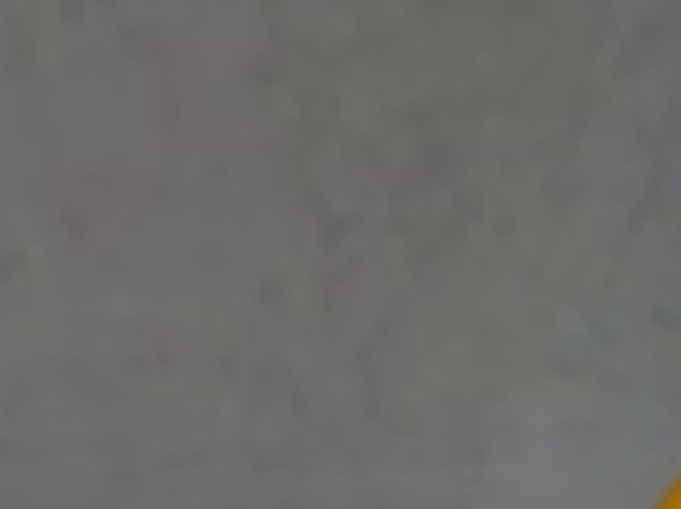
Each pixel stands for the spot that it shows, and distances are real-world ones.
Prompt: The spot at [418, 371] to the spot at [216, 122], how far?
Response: around 153 mm

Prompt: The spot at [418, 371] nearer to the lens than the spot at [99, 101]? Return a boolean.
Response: false

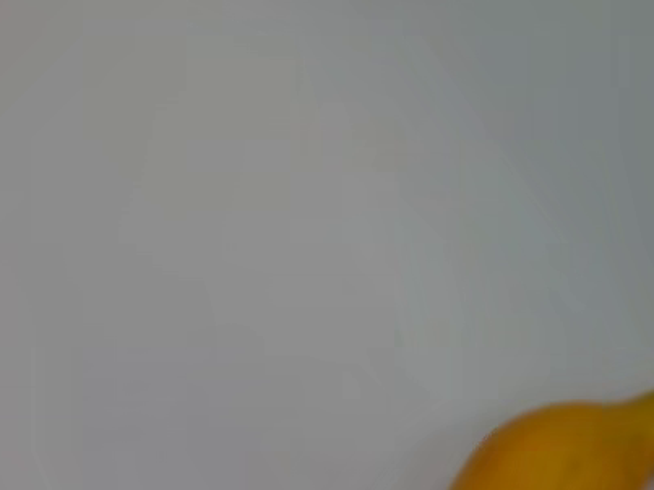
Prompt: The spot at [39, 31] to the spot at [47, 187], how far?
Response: around 90 mm

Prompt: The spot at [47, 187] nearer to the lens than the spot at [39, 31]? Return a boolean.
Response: true

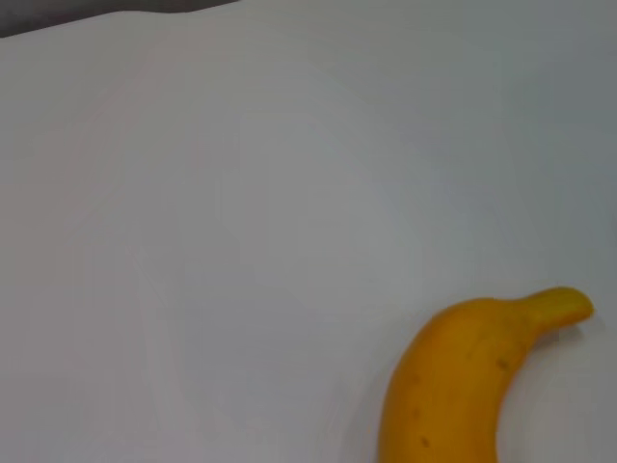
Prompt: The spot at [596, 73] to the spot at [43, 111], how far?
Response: around 330 mm

